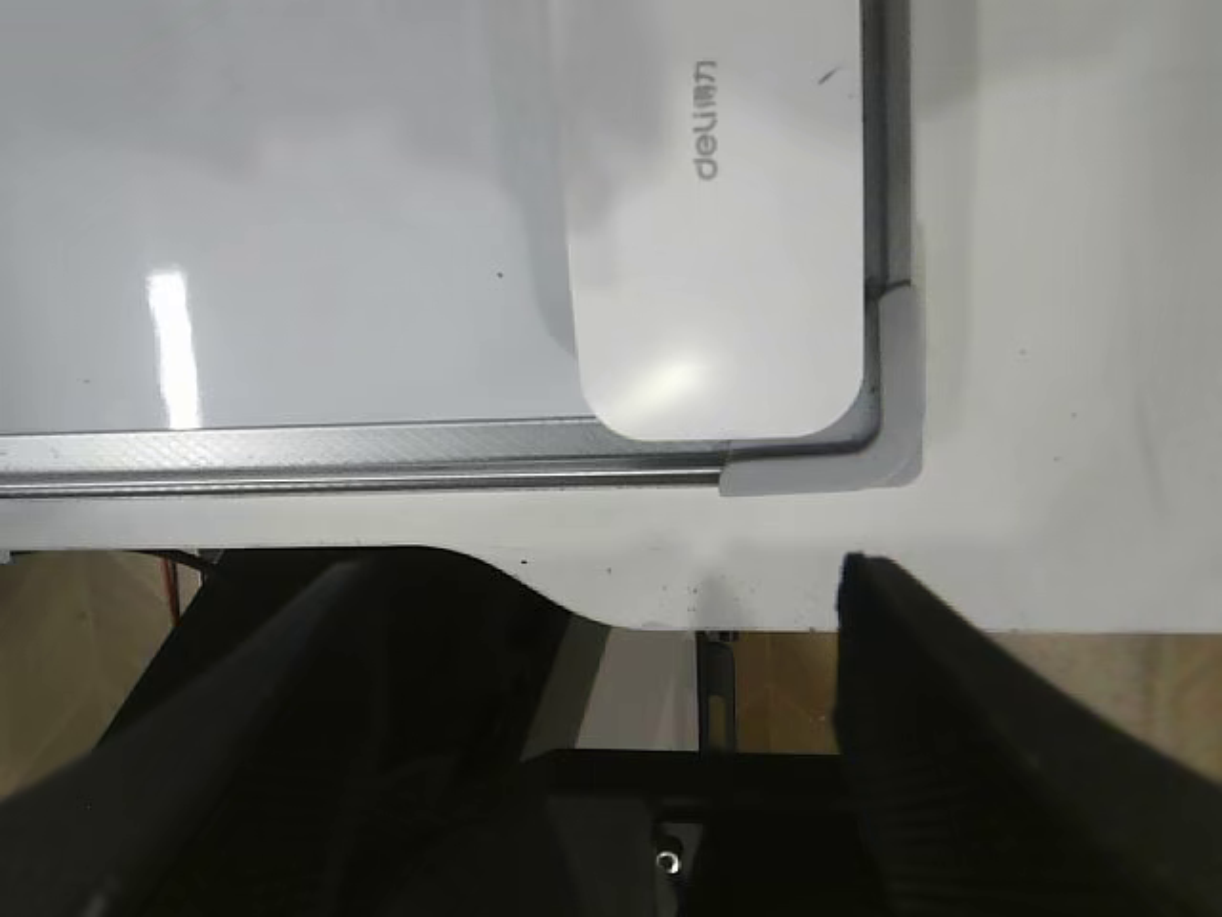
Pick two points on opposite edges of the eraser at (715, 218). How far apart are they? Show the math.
Real size ≈ 6.1 cm
Edges: (565, 221), (861, 217)
Apparent size = √((861 - 565)² + (221 - 217)²) = 296 px
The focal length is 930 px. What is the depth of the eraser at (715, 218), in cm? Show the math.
Depth = focal length · real size / apparent size = 930 · 6.1 / 296 = 19.2 cm
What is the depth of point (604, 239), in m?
0.20
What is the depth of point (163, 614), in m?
1.31
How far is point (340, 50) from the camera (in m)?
0.23
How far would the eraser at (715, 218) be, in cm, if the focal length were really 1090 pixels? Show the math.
Depth = focal length · real size / apparent size = 1090 · 6.1 / 296 = 22.5 cm
